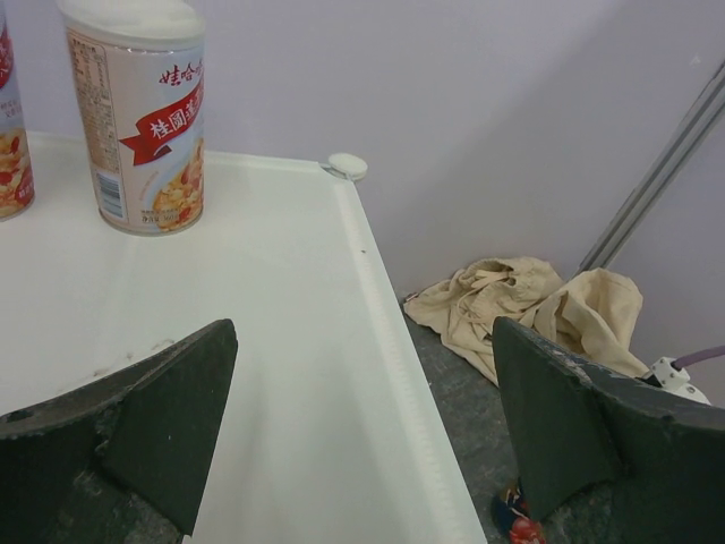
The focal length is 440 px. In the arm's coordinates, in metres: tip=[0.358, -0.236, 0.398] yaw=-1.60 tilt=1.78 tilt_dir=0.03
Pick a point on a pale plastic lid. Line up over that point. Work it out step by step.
Pale plastic lid: pixel (156, 25)
Going straight down, the gripper lands at: (317, 449)
Offset right in the picture ≈ -0.114 m
Offset up in the picture ≈ 0.136 m
Picture right, in the arm's axes = (cos(yaw), sin(yaw)) = (cos(-1.60), sin(-1.60)) = (-0.029, -1.000)
Picture up, in the arm's axes = (-sin(yaw), cos(yaw)) = (1.000, -0.029)
Move = offset right · picture right + offset up · picture up = -0.114 · (-0.029, -1.000) + 0.136 · (1.000, -0.029) = (0.139, 0.110) m
New position = tip + move = (0.358, -0.236) + (0.139, 0.110) = (0.497, -0.126) m
Length of the move = √(0.139² + 0.110²) = 0.177 m
Already lined up (within 0.02 m)? 0.177 ≥ 0.02, so no
